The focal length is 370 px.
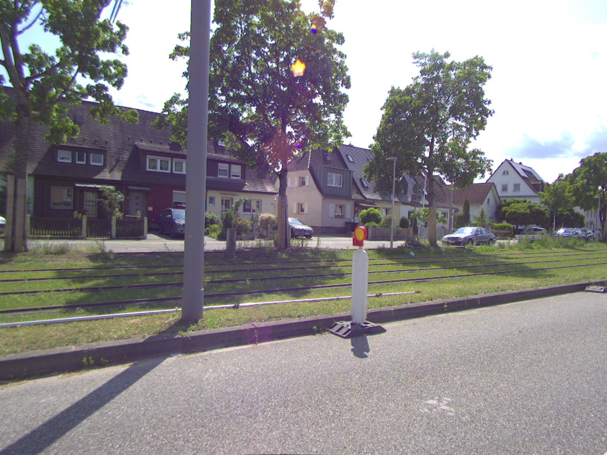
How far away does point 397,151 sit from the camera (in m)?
22.7

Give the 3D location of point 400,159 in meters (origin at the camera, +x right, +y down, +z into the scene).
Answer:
(5.42, -3.67, 21.39)

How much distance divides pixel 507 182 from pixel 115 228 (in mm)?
66023

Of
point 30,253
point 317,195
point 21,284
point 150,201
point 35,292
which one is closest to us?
point 35,292

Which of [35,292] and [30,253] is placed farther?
[30,253]

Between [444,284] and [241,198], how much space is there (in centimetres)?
1939

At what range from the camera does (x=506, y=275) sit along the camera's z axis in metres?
12.2

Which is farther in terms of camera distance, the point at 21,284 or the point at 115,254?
the point at 115,254

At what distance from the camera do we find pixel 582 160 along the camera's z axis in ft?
153

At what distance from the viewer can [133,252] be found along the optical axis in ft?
41.2

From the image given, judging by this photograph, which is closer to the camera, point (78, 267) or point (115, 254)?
point (78, 267)

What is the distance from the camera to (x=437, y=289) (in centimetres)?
862

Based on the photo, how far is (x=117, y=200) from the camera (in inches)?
992

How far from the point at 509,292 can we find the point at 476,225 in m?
39.5

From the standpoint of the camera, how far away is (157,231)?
23.9 meters

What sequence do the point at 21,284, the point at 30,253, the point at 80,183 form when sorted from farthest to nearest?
the point at 80,183 > the point at 30,253 > the point at 21,284

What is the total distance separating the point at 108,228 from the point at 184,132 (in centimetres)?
2104

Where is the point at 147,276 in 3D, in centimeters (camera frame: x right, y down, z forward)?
(-385, 117, 903)

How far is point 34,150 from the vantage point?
23313 mm

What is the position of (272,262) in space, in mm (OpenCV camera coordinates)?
(-1114, 1173, 13036)

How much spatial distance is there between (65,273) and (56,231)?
1319cm

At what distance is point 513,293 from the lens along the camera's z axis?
8.85 metres

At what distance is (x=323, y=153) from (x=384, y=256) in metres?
24.6
